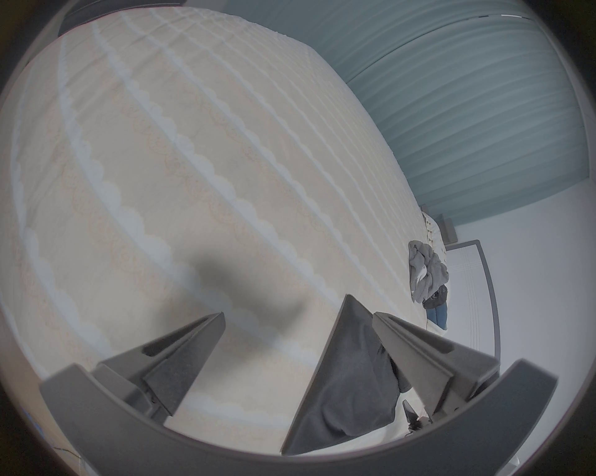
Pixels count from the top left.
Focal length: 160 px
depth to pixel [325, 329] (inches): 6.8
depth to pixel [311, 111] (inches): 11.2
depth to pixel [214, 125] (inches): 5.5
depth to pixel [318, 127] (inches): 11.0
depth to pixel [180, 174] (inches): 4.4
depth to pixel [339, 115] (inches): 15.6
